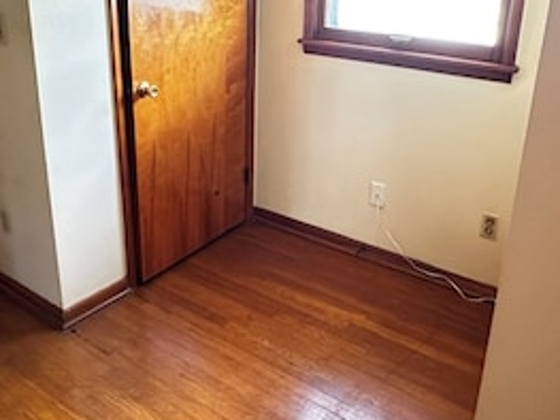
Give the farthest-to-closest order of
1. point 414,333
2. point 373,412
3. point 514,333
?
point 414,333 > point 373,412 > point 514,333

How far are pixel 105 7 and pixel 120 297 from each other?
1226mm

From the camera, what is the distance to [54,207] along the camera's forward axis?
6.81 feet

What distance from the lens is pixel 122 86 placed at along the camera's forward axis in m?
2.12

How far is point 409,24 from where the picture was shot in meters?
2.28

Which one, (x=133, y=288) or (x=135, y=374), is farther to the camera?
(x=133, y=288)

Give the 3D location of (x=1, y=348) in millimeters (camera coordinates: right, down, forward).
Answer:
(-1045, 497, 2188)

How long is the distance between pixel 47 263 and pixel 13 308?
0.35 m

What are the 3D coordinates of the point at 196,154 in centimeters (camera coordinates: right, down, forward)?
(-39, -29, 260)

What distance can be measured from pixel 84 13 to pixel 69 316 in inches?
46.7

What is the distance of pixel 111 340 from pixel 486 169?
1.67 meters

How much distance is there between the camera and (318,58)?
255 cm

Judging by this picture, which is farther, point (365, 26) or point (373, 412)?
point (365, 26)

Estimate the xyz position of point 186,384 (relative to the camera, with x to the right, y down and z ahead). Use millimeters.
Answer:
(-322, 592, 2027)

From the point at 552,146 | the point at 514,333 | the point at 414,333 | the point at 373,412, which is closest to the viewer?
the point at 552,146

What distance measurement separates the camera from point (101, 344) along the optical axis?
2.21 m

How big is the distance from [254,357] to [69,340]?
28.6 inches

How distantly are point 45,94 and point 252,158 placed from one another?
1295 millimetres

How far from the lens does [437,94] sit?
7.42ft

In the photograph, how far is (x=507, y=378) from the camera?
1193 mm

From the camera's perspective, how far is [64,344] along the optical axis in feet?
7.25

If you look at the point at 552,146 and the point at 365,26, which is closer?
the point at 552,146

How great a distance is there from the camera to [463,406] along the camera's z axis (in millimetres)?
1945
